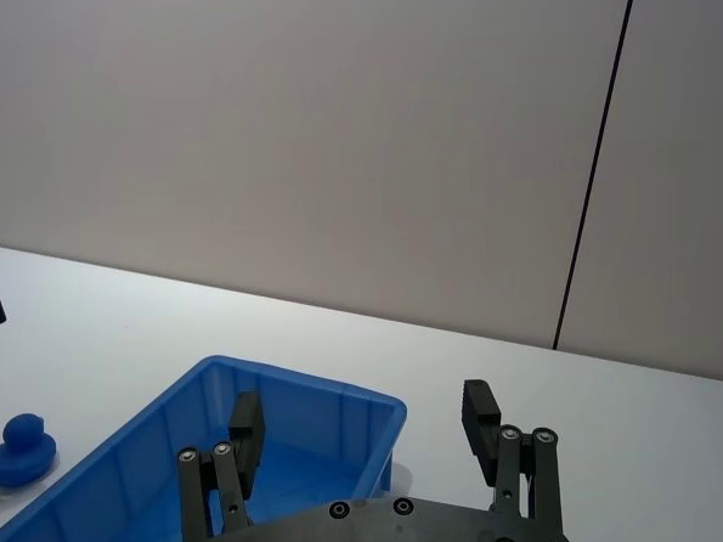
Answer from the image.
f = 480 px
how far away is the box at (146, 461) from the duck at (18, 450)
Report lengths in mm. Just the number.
114
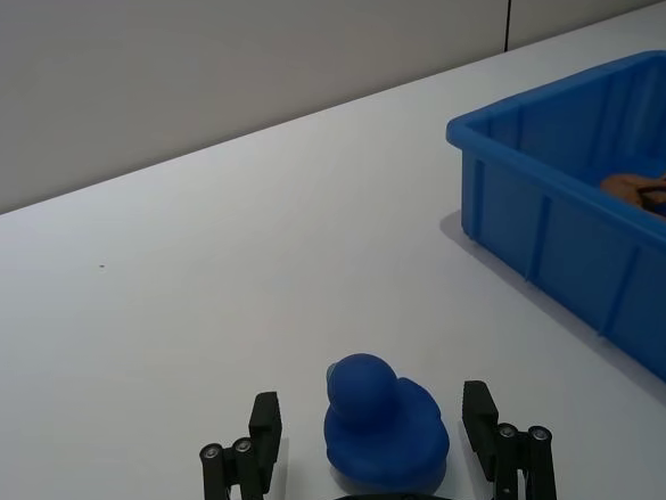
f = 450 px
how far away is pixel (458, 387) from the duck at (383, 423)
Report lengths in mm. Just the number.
59
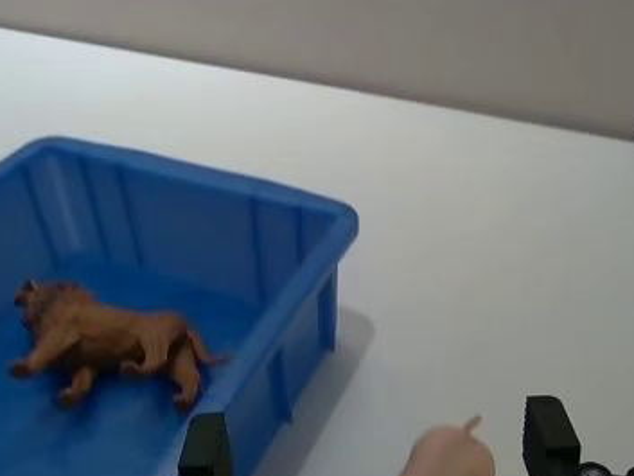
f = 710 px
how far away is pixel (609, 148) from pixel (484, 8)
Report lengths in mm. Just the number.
134
